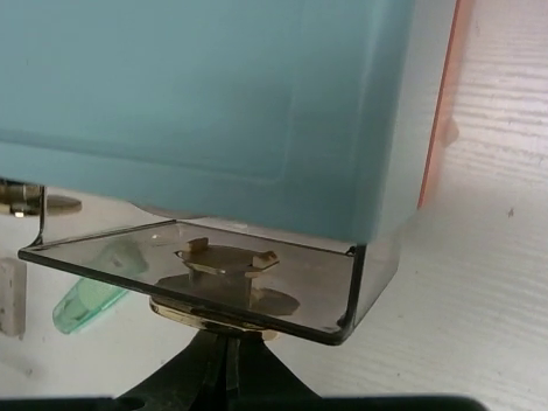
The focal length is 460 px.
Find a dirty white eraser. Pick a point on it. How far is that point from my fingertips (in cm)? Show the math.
Where the fingertips would meet: pixel (233, 315), depth: about 14.9 cm
Dirty white eraser: pixel (9, 270), depth: about 31.6 cm
Forward = object depth - fingertip depth = 31.6 - 14.9 = 16.7 cm
Right of the fingertips: about -16.0 cm
Down from the fingertips: about -0.9 cm
Total distance = sqrt(forward^2 + right^2 + down^2) = sqrt(16.7^2 + (-16.0)^2 + (-0.9)^2) = 23.1 cm
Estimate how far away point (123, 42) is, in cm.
8.4
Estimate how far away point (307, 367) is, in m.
0.241
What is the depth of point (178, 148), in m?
0.082
